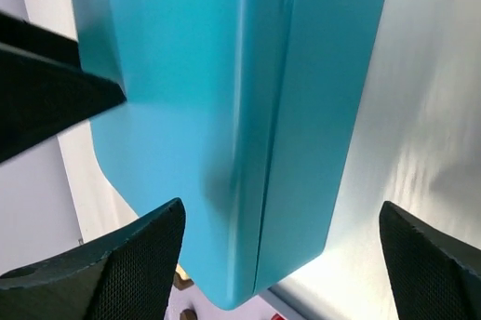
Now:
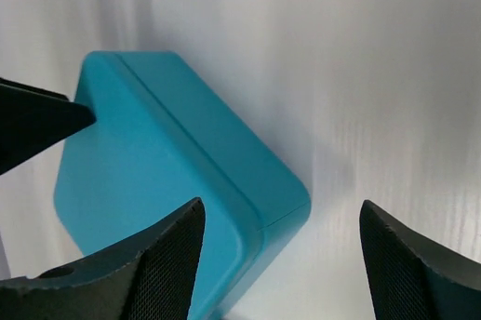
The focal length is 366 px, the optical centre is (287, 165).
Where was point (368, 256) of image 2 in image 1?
on the gripper
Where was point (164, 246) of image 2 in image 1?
on the gripper
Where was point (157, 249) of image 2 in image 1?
on the gripper
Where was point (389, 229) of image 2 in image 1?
on the gripper
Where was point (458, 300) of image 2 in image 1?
on the gripper
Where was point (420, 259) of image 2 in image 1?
on the gripper
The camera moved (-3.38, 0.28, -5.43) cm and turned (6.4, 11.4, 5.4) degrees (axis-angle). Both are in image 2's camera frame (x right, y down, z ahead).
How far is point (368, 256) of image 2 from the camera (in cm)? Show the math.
In image 1: it moves with the camera, so can't triangulate
Estimated depth ~ 13.3 cm
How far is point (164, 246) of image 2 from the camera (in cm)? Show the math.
In image 1: it moves with the camera, so can't triangulate
Estimated depth ~ 9.9 cm
